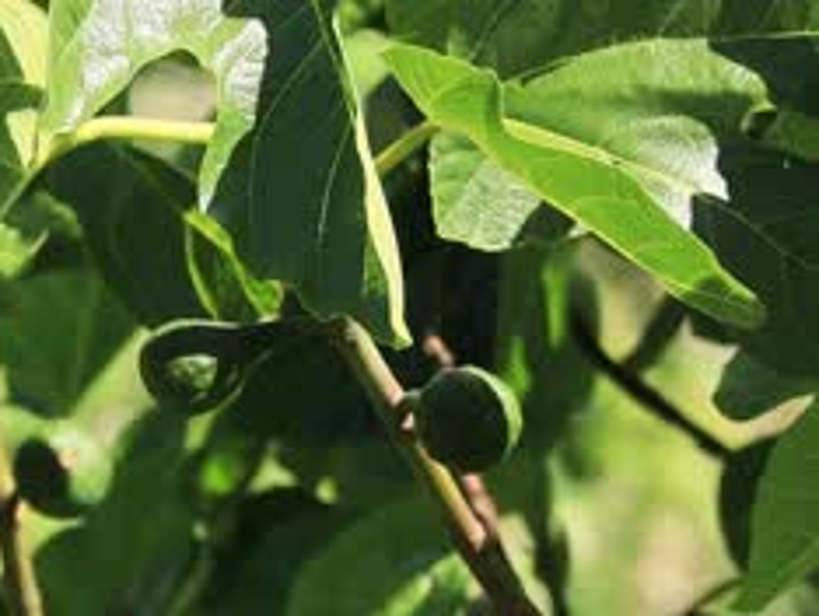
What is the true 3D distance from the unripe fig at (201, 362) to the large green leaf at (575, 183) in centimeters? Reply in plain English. About 20.1 centimetres, straight-line.
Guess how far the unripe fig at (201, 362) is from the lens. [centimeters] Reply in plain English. 133.2 centimetres from the camera.
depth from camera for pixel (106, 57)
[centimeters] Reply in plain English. It's roughly 115.3 centimetres from the lens.
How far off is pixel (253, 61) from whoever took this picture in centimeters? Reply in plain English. Roughly 118.5 centimetres from the viewpoint.
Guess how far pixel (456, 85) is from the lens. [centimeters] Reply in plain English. Roughly 116.7 centimetres from the viewpoint.
